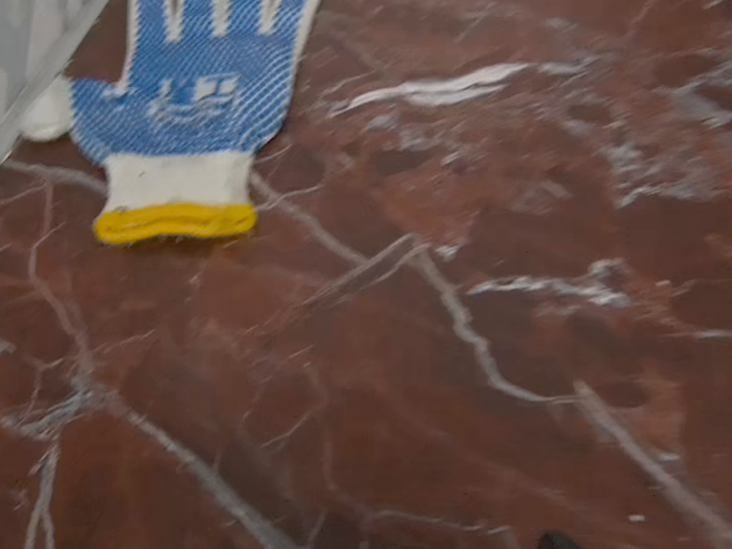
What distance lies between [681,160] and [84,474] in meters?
0.27

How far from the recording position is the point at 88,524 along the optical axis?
0.20m

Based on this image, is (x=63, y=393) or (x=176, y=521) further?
(x=63, y=393)

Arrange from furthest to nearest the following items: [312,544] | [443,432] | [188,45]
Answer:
1. [188,45]
2. [443,432]
3. [312,544]

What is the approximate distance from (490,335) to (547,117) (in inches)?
4.43

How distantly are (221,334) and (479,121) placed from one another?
6.15 inches

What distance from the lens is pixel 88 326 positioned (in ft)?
0.79

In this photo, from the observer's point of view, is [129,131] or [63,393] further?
[129,131]

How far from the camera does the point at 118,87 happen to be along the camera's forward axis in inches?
11.95

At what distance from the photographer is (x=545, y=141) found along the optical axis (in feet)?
0.96

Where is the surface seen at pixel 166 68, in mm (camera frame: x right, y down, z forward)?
(-112, -108, 315)

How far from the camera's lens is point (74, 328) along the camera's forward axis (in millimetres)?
242

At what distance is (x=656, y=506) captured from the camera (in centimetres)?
21.8

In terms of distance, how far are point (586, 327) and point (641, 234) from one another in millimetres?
48

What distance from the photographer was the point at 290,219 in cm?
27.2

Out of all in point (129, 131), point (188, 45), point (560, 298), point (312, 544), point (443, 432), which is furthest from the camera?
point (188, 45)

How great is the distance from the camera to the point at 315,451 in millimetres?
221

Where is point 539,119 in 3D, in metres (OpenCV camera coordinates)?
(0.077, -0.068, 0.301)

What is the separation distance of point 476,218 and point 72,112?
0.684 feet

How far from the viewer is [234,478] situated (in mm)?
215

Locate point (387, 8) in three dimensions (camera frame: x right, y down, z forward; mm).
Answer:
(10, -143, 345)

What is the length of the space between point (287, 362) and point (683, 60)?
23.3cm

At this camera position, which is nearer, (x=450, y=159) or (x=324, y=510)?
(x=324, y=510)
